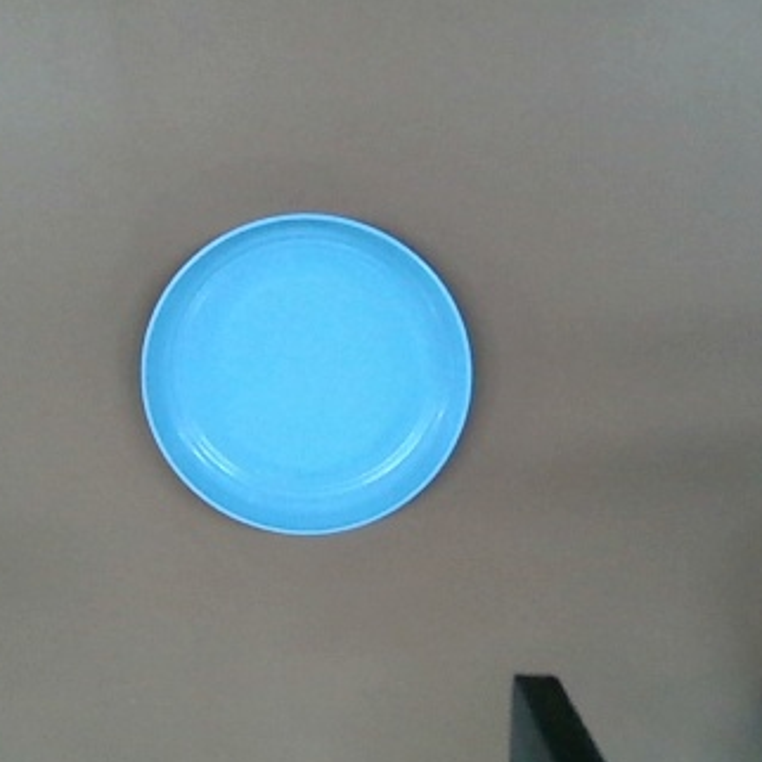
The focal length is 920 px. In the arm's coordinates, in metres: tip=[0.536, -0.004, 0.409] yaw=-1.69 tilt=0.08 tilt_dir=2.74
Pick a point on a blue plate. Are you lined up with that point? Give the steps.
Blue plate: pixel (308, 360)
Spot straight below the gripper: (302, 332)
Error right in the image ≈ 0.004 m
Error up in the image ≈ -0.019 m
Image right, in the arm's axes = (cos(yaw), sin(yaw)) = (cos(-1.69), sin(-1.69)) = (-0.119, -0.993)
Image up, in the arm's axes = (-sin(yaw), cos(yaw)) = (0.993, -0.119)
Move = error right × image right + error up × image up = 0.004 × (-0.119, -0.993) + (-0.019) × (0.993, -0.119) = (-0.019, -0.002) m
Target = tip + move = (0.536, -0.004) + (-0.019, -0.002) = (0.517, -0.006) m
Distance to move = √((-0.019)² + (-0.002)²) = 0.019 m
Lined up (within 0.02 m)? 0.019 < 0.02, so yes
